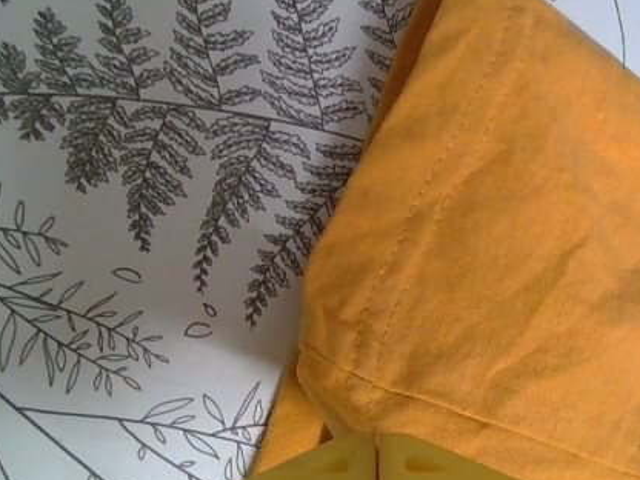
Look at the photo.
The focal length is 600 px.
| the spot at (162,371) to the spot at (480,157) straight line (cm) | 8.1 |
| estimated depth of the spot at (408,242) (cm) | 13.0 |
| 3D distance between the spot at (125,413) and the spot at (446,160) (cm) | 8.3 |
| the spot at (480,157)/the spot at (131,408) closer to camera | spot at (131,408) |
